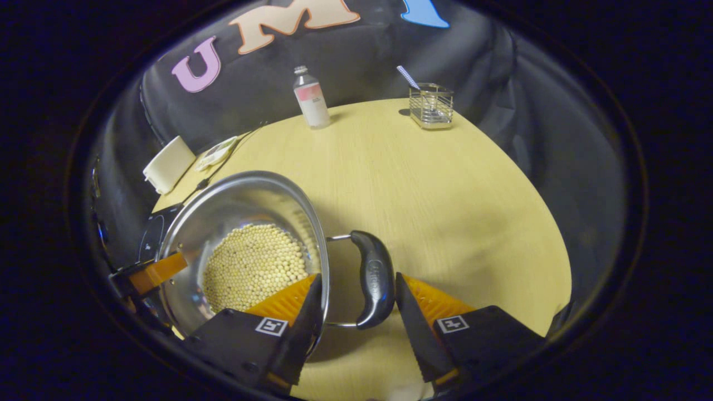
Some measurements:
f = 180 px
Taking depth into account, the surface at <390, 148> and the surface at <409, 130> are 9.1 cm apart.
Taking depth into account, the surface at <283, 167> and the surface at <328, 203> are 15.6 cm apart.
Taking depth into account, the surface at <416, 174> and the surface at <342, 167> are 12.1 cm apart.
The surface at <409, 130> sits 34.0 cm from the camera.
